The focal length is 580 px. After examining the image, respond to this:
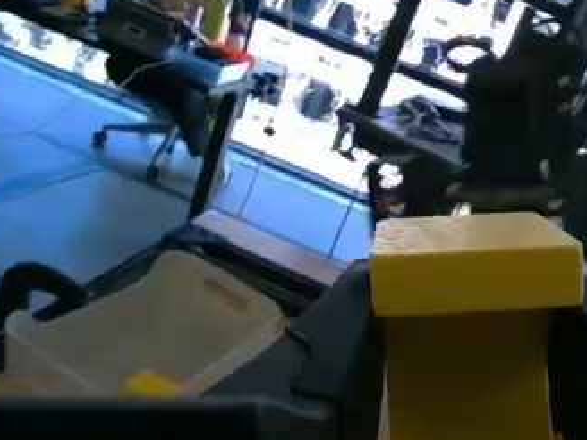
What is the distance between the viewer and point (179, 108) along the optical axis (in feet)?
8.486

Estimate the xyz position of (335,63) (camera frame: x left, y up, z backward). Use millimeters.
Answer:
(-249, 913, -3350)

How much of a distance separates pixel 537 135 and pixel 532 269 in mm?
321

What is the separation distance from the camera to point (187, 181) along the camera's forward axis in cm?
323.7

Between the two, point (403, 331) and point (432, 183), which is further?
point (432, 183)

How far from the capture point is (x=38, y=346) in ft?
1.631

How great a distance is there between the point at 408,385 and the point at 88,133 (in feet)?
11.645

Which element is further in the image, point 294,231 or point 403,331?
point 294,231

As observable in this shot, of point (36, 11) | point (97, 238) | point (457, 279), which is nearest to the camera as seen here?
point (457, 279)

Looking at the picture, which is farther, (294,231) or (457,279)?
(294,231)

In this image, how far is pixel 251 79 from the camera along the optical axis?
2.324 metres

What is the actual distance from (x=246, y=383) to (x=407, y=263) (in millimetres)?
28

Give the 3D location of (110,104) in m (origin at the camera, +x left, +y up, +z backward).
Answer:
(1.116, 0.728, -3.858)

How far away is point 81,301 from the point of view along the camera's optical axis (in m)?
0.597

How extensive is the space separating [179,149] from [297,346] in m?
3.534

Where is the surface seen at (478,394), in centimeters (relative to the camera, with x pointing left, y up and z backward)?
(-2.9, -2.8, -8.9)

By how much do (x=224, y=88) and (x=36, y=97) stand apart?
1995 mm

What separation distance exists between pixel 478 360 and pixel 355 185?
11.240 ft

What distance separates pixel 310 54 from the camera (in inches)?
133.30

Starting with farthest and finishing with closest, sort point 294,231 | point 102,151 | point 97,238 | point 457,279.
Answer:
point 102,151 → point 294,231 → point 97,238 → point 457,279

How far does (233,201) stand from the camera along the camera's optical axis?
9.783 ft

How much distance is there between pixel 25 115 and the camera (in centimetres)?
340.5

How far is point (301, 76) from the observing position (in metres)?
3.434
